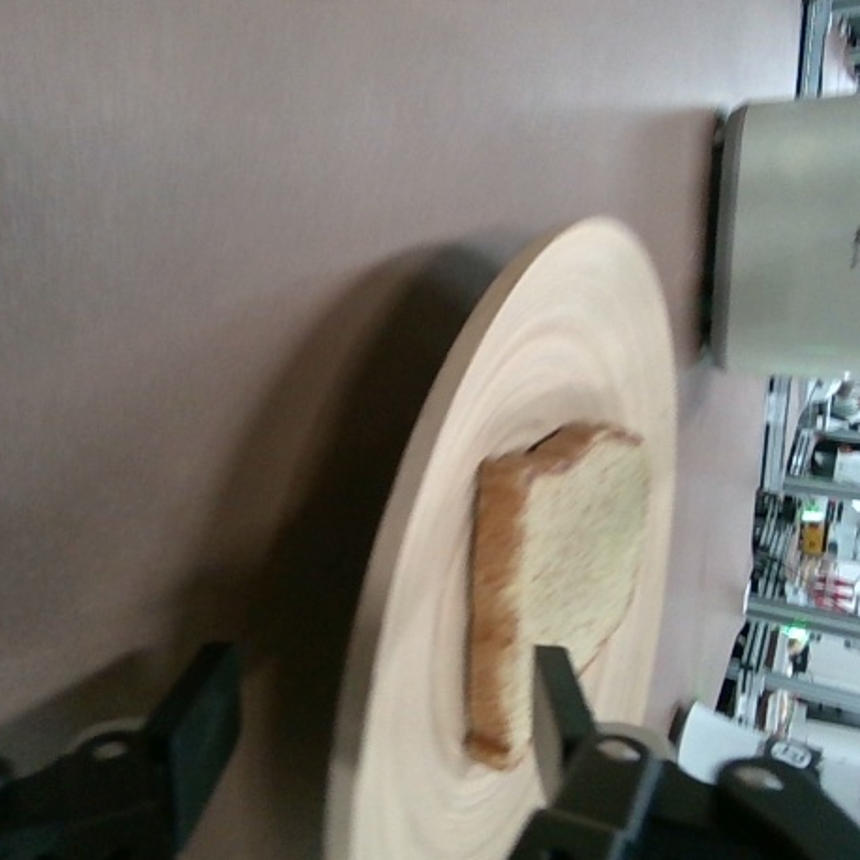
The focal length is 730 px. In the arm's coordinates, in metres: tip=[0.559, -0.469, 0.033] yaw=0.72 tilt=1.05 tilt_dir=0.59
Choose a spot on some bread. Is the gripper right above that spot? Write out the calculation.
Bread: at (560, 506)
Going straight down, the gripper lands at: (380, 704)
Offset right in the image ≈ 0.108 m
Offset up in the image ≈ 0.017 m
Image right, in the arm's axes = (cos(yaw), sin(yaw)) = (cos(0.72), sin(0.72)) = (0.752, 0.659)
Image up, in the arm's axes = (-sin(yaw), cos(yaw)) = (-0.659, 0.752)
Move = offset right * image right + offset up * image up = 0.108 * (0.752, 0.659) + 0.017 * (-0.659, 0.752) = (0.070, 0.084) m
Goal = tip + move = (0.559, -0.469) + (0.070, 0.084) = (0.629, -0.385) m
Length of the move = sqrt(0.070^2 + 0.084^2) = 0.109 m
Lined up (within 0.02 m)? 0.109 >= 0.02, so no
